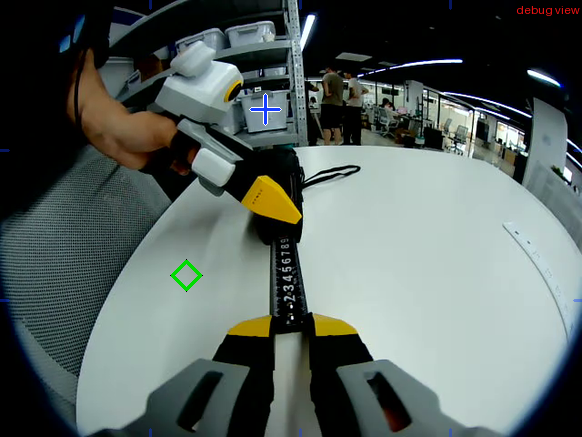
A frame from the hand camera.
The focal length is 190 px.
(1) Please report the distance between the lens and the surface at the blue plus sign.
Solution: 99.2 cm.
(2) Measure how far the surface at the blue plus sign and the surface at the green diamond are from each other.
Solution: 111.0 cm.
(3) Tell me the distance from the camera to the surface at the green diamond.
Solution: 16.5 cm.
